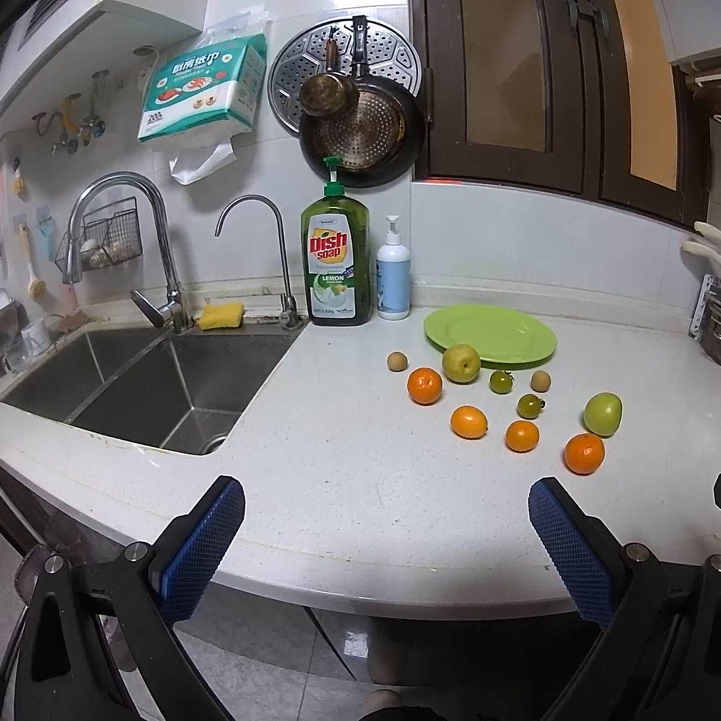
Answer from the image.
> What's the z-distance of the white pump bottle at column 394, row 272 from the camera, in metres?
0.571 metres.
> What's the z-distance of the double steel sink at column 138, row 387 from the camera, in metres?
0.566 metres.
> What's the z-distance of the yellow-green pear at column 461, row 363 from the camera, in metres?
0.420 metres.
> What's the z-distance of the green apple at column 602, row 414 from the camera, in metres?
0.324 metres.
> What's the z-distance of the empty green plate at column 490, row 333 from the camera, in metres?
0.567 metres.
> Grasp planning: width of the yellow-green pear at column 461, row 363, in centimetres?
5.0 centimetres.
